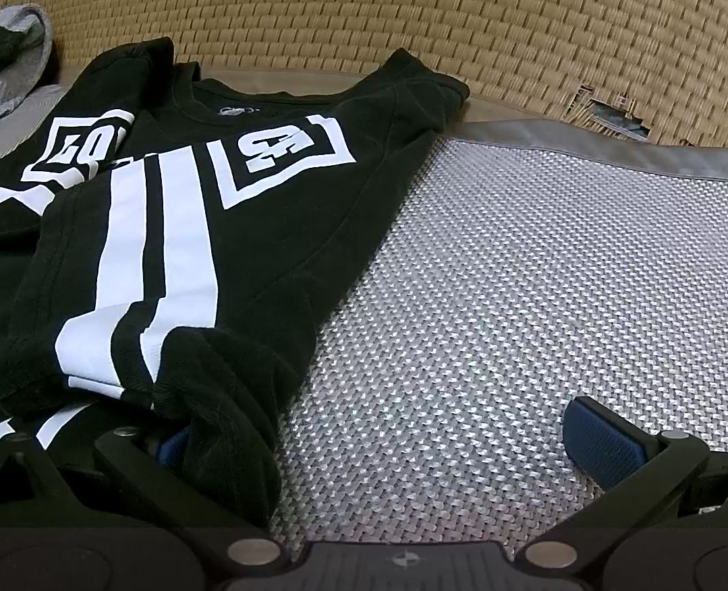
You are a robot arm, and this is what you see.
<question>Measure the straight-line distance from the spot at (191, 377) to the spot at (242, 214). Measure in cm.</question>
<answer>10.3</answer>
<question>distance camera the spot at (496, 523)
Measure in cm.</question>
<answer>12.0</answer>
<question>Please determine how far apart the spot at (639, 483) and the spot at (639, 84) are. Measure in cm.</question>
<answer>28.0</answer>
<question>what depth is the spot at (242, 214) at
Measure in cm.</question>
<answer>19.9</answer>
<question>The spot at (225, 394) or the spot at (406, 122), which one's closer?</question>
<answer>spot at (225, 394)</answer>
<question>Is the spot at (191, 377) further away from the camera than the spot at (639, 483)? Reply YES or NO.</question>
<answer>YES</answer>
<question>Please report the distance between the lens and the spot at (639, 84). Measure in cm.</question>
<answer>25.9</answer>
